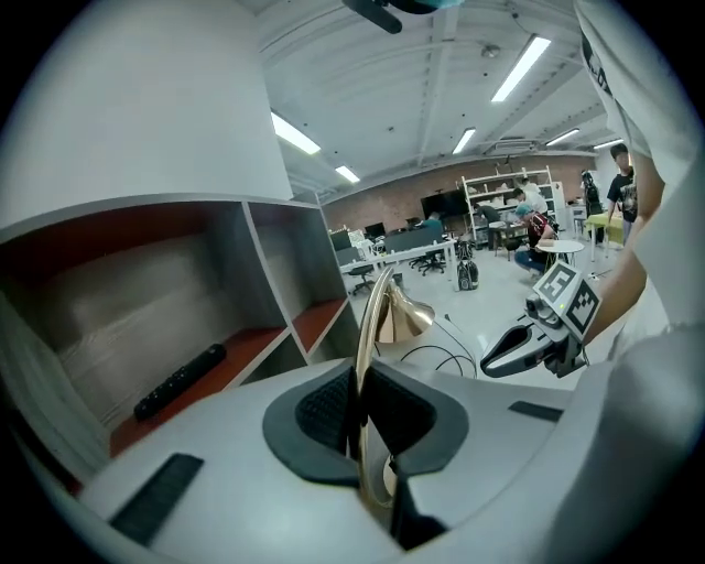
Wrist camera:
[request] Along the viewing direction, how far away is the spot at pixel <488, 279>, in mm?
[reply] 2364 millimeters
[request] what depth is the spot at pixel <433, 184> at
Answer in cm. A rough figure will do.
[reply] 422 centimeters
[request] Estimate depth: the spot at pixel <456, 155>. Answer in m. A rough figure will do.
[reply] 3.70 meters
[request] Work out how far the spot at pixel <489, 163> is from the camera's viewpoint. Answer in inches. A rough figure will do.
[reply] 140 inches
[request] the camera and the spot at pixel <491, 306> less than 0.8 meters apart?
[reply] no
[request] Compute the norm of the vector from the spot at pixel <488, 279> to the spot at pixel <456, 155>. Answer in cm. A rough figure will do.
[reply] 391 centimeters
